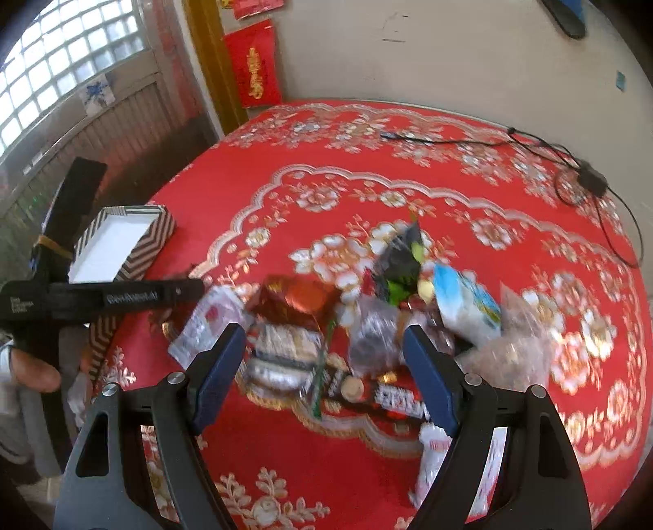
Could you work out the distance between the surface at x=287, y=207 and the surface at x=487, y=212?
23.2cm.

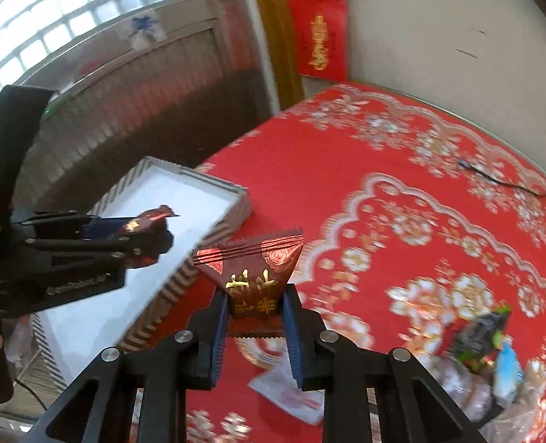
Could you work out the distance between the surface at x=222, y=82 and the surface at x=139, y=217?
49.9cm.

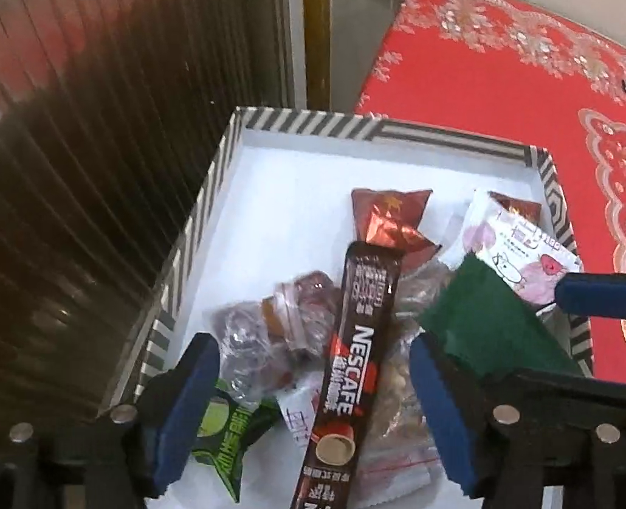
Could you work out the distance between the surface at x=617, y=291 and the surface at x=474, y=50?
34.6cm.

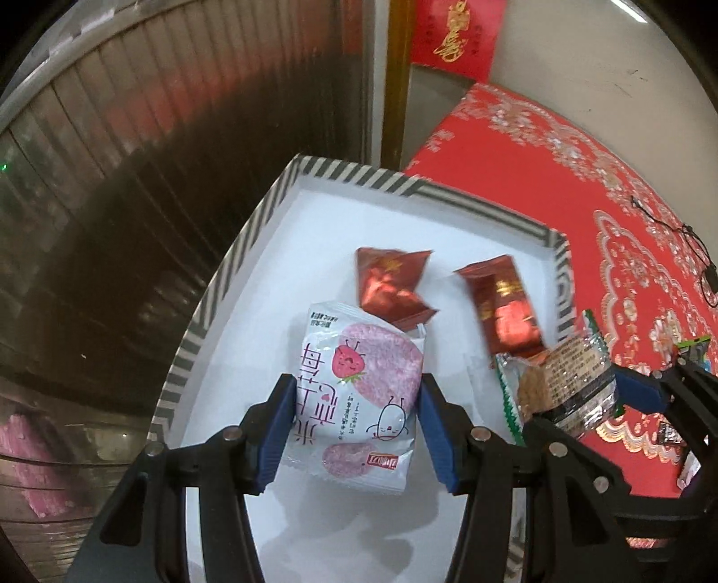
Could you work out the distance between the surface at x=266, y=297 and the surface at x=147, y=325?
19.4cm.

